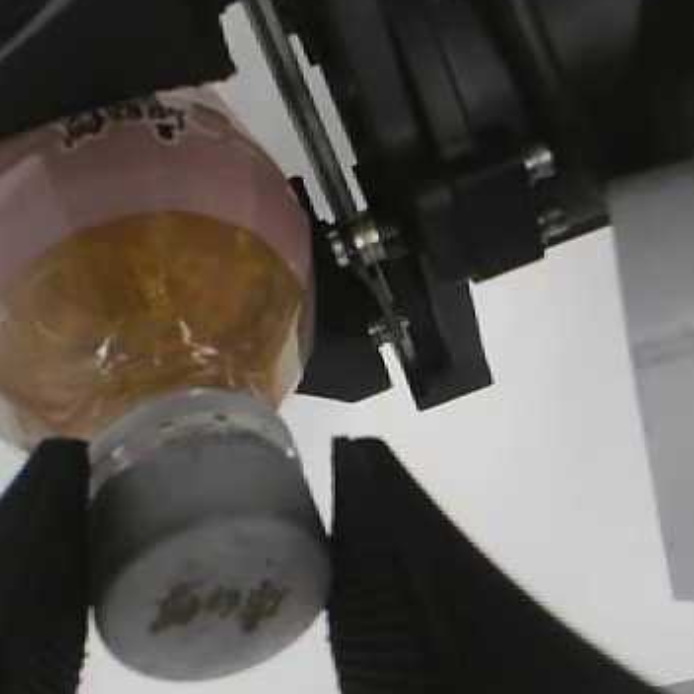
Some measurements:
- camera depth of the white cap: 11 cm
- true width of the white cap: 3 cm
